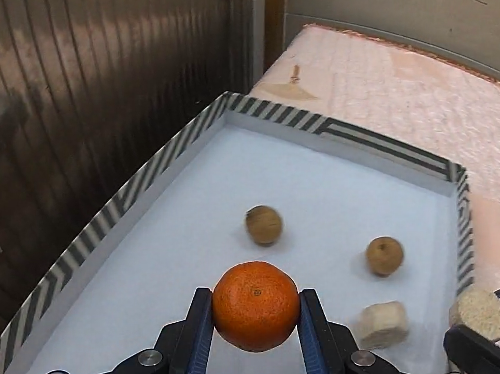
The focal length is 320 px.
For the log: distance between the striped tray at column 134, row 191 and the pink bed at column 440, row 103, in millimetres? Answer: About 407 mm.
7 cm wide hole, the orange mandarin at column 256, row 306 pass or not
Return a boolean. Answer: True
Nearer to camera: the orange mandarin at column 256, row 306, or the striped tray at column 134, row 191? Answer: The orange mandarin.
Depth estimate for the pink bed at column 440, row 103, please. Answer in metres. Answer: About 0.369 m.
